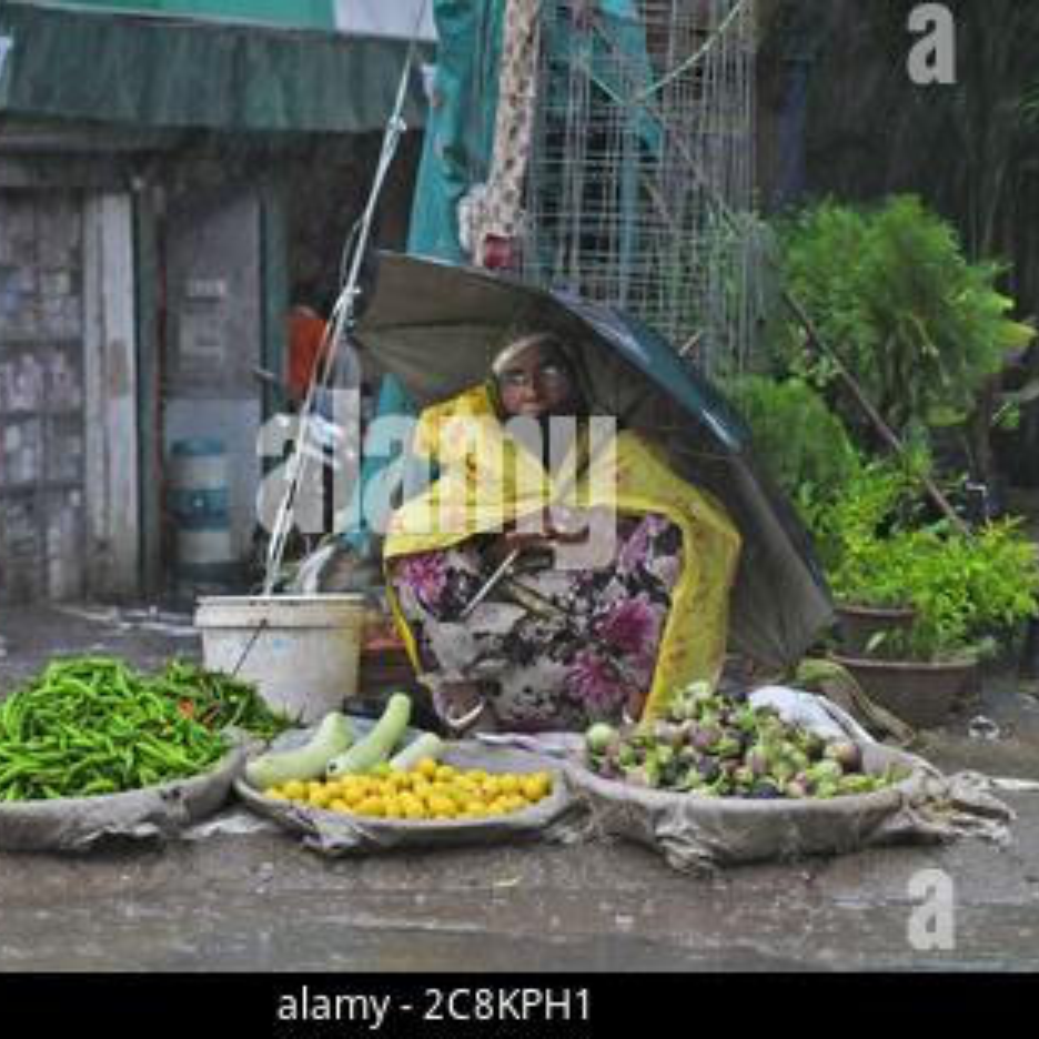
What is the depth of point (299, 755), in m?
7.14
